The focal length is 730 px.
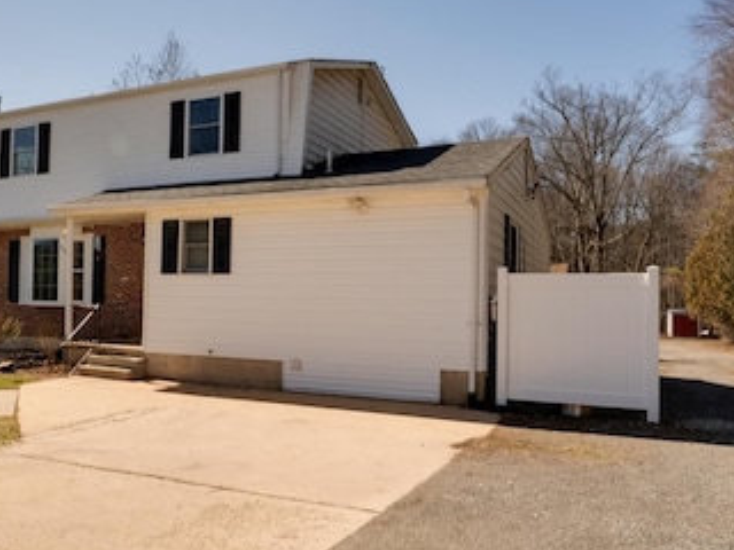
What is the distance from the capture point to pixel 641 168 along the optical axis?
129ft

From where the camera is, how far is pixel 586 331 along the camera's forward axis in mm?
9925

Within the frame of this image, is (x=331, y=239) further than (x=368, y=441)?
Yes

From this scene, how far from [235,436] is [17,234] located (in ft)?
37.9

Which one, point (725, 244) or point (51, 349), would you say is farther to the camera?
point (725, 244)

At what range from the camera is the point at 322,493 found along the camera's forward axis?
5633 millimetres

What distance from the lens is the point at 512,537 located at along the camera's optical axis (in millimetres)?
4775

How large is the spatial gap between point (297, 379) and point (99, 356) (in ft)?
13.5

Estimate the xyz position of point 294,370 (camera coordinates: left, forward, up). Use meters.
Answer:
(1.18, 11.48, -1.50)

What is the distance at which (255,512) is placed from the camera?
503 cm

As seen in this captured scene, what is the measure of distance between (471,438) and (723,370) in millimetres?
11647

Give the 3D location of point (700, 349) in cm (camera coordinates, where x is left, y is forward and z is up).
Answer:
(-1052, 2585, -242)

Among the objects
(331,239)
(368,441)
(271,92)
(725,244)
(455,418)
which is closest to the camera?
(368,441)

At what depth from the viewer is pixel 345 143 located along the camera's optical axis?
15217mm

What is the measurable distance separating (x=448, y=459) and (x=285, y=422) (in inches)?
96.5

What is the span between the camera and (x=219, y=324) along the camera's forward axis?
12.0 metres

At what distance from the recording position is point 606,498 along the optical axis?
19.3ft

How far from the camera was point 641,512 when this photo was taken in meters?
5.54

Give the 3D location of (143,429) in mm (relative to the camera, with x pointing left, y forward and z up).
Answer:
(2550, 7981, -1762)

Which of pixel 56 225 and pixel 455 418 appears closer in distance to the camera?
pixel 455 418

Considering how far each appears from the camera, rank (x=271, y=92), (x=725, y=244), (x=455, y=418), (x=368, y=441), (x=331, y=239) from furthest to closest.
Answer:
(x=725, y=244) > (x=271, y=92) > (x=331, y=239) > (x=455, y=418) > (x=368, y=441)

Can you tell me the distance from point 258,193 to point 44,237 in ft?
23.1

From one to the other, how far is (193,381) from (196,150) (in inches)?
195
